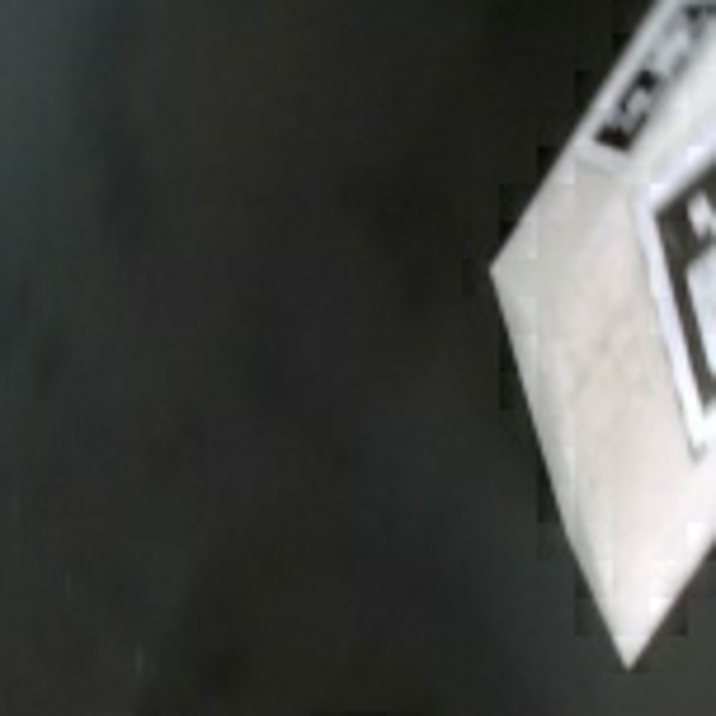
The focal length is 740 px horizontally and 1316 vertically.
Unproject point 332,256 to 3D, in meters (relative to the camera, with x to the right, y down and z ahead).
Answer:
(-0.005, -0.011, 0.141)

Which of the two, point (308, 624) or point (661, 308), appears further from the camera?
point (308, 624)

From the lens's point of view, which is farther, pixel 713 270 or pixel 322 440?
pixel 322 440

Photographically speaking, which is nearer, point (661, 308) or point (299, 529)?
point (661, 308)

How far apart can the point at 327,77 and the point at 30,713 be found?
0.09 metres

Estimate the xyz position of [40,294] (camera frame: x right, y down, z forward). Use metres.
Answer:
(-0.057, -0.006, 0.142)

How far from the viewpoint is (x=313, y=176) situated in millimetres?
140

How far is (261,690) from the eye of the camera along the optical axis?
0.15m

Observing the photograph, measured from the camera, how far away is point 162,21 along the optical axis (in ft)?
0.45

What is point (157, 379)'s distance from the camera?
14.4cm

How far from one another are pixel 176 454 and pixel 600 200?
83mm

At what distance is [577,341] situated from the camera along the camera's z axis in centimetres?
10.8

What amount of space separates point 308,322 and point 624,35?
0.07 meters

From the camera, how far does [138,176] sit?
140mm

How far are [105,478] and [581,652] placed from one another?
0.316 feet

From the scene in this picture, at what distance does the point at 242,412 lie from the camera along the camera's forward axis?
145 mm

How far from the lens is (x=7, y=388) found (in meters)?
0.14

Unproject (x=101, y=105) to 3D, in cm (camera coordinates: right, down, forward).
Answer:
(-4.5, -2.5, 13.8)

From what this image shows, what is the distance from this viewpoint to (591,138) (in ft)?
0.43

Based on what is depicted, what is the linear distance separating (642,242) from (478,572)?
0.06m
